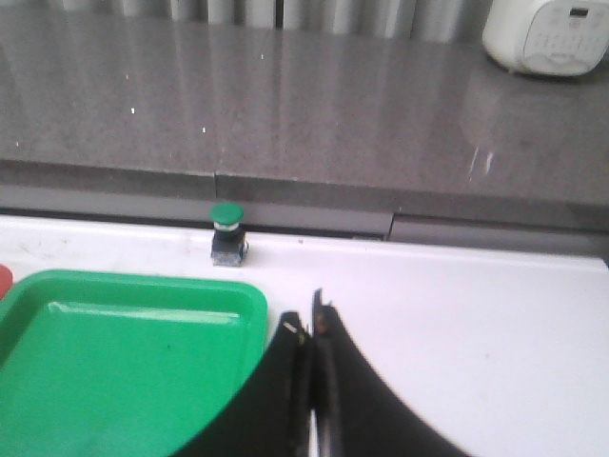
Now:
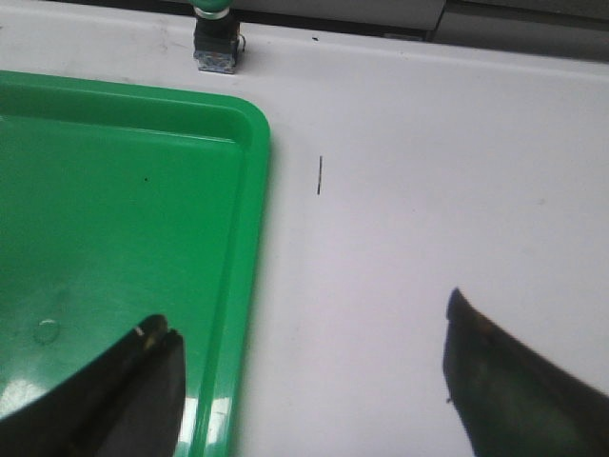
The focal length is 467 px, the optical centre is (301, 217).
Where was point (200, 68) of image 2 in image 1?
[214, 264]
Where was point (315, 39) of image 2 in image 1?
[300, 241]
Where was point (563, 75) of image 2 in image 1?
[492, 263]
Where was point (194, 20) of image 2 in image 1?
[213, 232]
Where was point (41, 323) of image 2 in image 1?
out of view
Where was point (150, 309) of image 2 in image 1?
[167, 451]
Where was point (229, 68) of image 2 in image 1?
[236, 263]
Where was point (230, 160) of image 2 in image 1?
[235, 330]
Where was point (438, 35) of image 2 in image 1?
[392, 237]
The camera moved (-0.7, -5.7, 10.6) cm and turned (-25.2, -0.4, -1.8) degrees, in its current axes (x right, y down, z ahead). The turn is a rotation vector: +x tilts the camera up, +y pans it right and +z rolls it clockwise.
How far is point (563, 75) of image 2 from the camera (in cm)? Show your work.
In image 1: (492, 263)
Lens distortion: small
Without the rotation = (492, 263) rotated by (25.2, 0.4, 1.8) degrees = (508, 57)
Disparity in x = 508 - 563 = -55 px
Pixels from centre = 508 - 301 = 207 px
Depth = (focal length * move right - pixels from centre * move ahead) / disparity = (467 * (-0.7) - 207 * 10.6) / (-55) = (-326.9 - 2194.2) / (-55) = -2521.1 / (-55) = 45.8 cm
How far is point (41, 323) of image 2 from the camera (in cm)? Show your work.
In image 1: out of view, so can't triangulate
Estimated depth ≈ 31.1 cm
